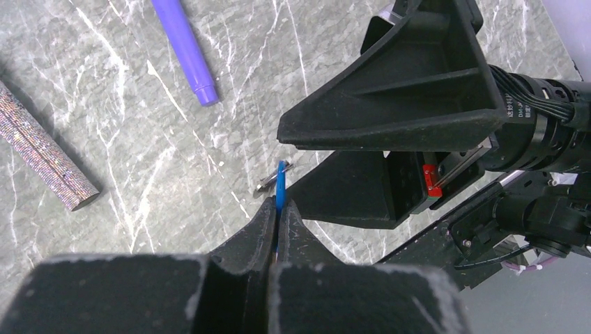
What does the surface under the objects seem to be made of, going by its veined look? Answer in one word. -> Marble
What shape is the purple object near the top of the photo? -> Long and thin, like a rod
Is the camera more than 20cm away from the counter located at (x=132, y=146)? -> yes
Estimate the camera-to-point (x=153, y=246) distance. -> around 42.3cm
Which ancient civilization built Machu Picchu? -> The Inca
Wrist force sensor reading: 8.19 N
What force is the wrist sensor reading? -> The wrist force sensor reads 8.19 N.
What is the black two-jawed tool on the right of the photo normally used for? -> Gripping and picking things up
